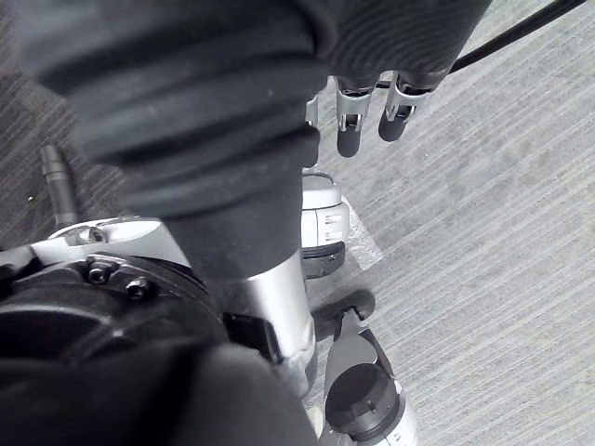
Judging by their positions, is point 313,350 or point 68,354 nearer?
point 68,354

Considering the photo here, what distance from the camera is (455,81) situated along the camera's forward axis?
548 millimetres

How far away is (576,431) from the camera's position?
655 millimetres

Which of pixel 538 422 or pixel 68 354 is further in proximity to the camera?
pixel 538 422

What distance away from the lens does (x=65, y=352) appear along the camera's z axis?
74 millimetres

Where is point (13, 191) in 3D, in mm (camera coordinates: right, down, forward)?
(-646, -97, 658)

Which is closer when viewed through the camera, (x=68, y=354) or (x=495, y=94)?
(x=68, y=354)

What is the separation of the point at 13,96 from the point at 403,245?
92.2 centimetres

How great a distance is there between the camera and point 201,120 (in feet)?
0.182

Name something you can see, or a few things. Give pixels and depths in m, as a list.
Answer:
- grey floor [483,231]: 0.593 m

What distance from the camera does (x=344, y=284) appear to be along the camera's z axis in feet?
2.071

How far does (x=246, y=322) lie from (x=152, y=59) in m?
0.071

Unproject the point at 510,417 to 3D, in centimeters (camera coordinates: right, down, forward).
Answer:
(52.5, 43.8, 66.1)

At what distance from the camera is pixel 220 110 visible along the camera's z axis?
5.6 cm

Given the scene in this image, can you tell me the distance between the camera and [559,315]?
24.10 inches

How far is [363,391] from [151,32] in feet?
1.352

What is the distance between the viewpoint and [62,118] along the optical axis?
2.034 feet

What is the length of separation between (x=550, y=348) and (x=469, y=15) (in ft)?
2.657
